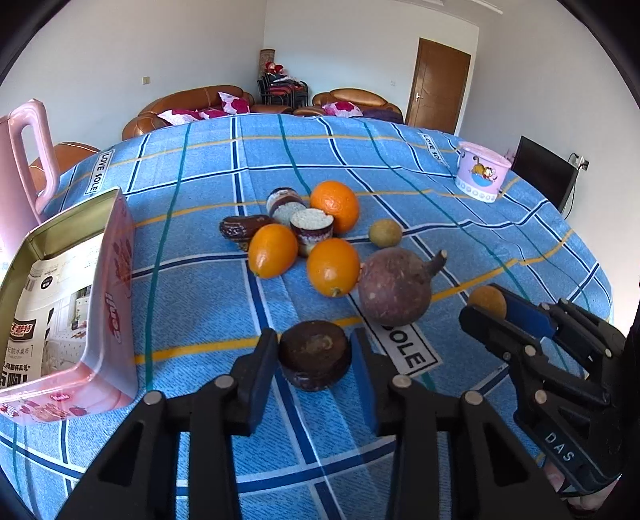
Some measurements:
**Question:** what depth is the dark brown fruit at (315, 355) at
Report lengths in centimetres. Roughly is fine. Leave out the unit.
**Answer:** 11

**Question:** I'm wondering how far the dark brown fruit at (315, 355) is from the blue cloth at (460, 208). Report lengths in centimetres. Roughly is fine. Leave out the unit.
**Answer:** 30

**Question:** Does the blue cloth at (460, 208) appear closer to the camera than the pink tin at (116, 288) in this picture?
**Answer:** No.

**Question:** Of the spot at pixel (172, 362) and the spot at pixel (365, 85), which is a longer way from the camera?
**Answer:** spot at pixel (365, 85)

